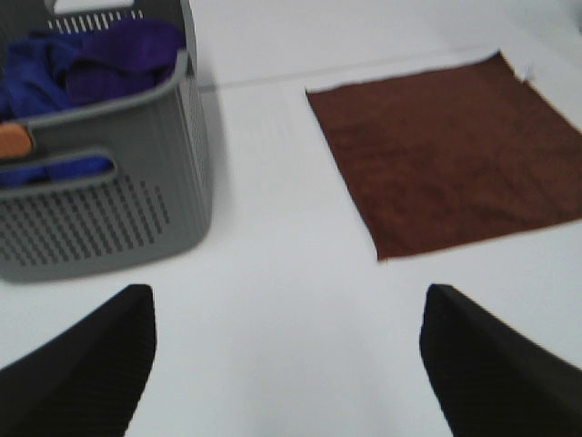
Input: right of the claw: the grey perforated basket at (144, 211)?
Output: No
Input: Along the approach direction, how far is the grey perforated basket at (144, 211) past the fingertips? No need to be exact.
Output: About 0.30m
